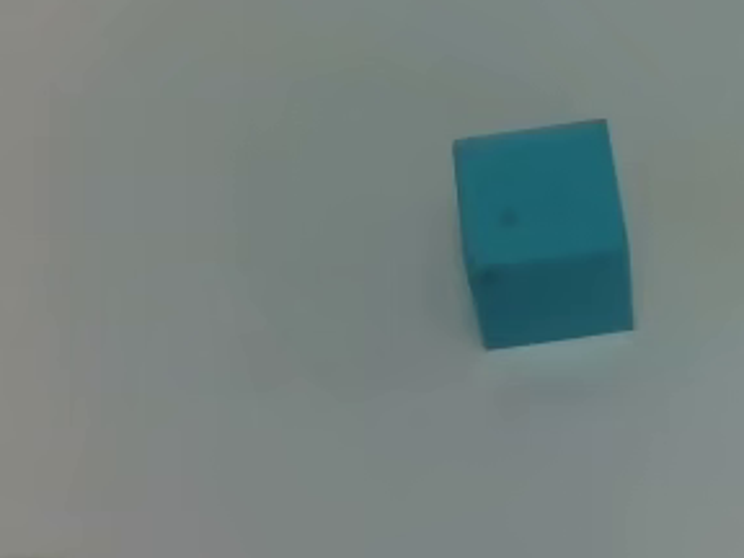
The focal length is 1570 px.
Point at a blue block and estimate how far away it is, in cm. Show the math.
Pixel: (543, 228)
Endpoints: (529, 129), (557, 339)
Span in the image = √((557 − 529)² + (339 − 129)²) = 212 px
Real span ≈ 5.2 cm
Distance from the camera = focal length × real span ÷ span in the image = 1570 × 5.2 ÷ 212 = 38.5 cm
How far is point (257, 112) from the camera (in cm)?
44.1
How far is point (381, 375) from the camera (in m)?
0.390
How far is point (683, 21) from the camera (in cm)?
44.8
